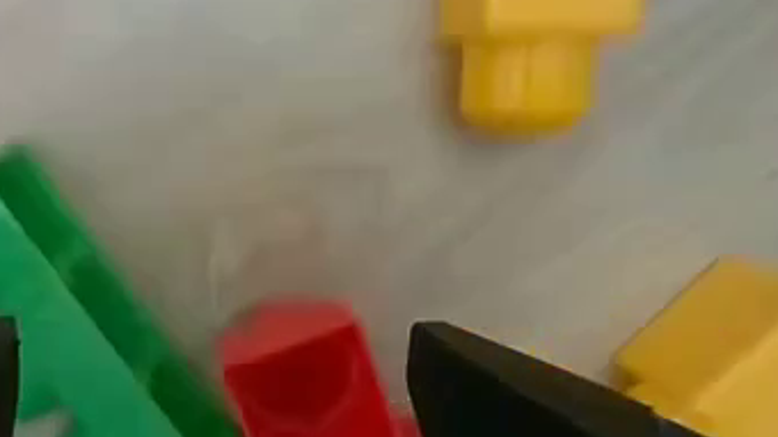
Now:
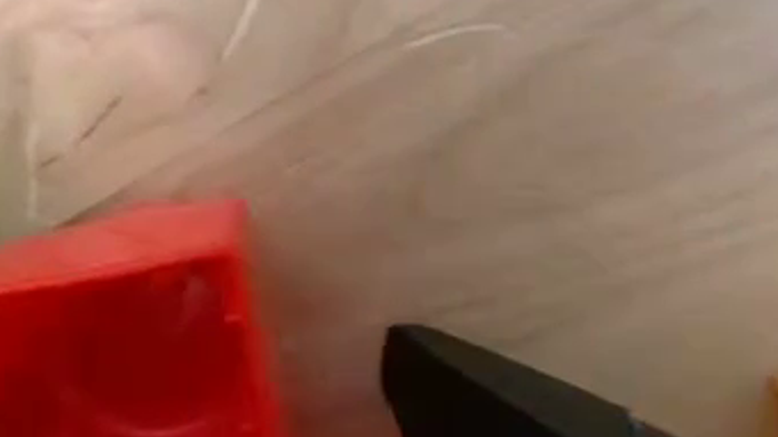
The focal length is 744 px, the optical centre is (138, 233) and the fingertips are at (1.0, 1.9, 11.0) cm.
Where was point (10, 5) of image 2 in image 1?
[197, 201]
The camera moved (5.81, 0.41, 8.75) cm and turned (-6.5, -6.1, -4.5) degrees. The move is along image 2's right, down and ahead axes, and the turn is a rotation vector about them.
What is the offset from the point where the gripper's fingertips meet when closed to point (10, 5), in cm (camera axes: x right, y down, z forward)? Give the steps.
Match in image 1: (197, 201)
Lens distortion: small
With the camera's turn undone = (197, 201) rotated by (6.5, 6.1, 4.5) degrees = (285, 123)
Parallax in x = 285 - 10 = 275 px
Pixels from centre = 285 - 138 = 147 px
Depth = (focal length * move right - pixels from centre * move ahead) / parallax = (744 * 5.81 - 147 * 8.75) / 275 = (4322.64 - 1286.25) / 275 = 3036.39 / 275 = 11.0 cm
Right of the camera = (x - centre x) * depth / focal length = (10 - 138) * 11.0 / 744 = -1.9 cm
Down from the camera = (y - centre y) * depth / focal length = (5 - 233) * 11.0 / 744 = -3.4 cm
Offset = (right, down, depth) - fingertips = (-1.9, -3.4, 11.0) - (1.0, 1.9, 11.0) = (-2.9, -5.3, 0.0) cm
Would closing now pinch that exact spot? no
